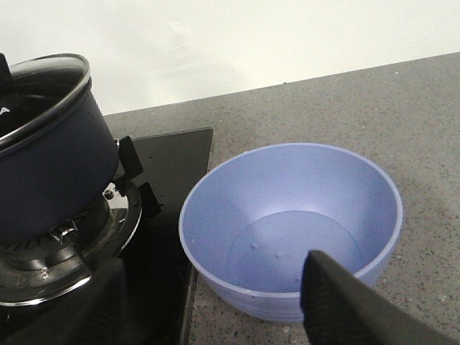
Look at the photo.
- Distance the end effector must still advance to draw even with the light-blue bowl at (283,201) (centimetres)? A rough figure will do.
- 20 cm.
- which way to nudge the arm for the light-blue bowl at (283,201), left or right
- Right.
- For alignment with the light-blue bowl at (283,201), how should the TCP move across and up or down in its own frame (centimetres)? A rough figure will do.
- Right by 6 cm; down by 6 cm.
